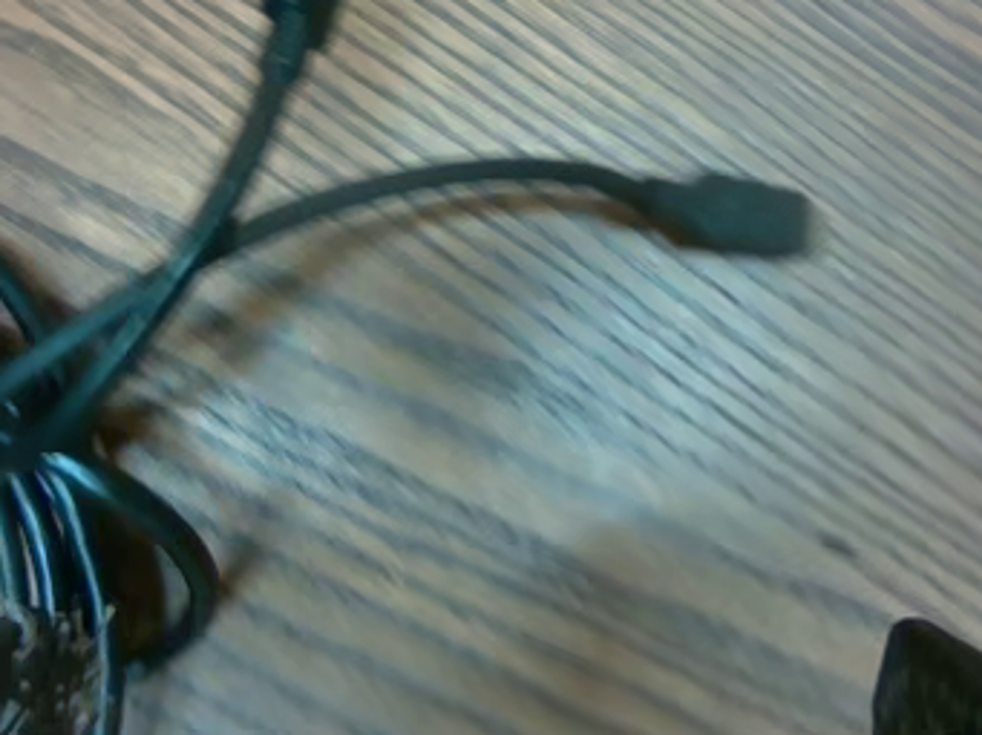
To point right at the small plug at <730, 214>, I need to shift 4.4cm to the right and 1.8cm up.
Measured along the approach axis, the fingertips are short of the small plug at <730, 214> by 9.1cm.
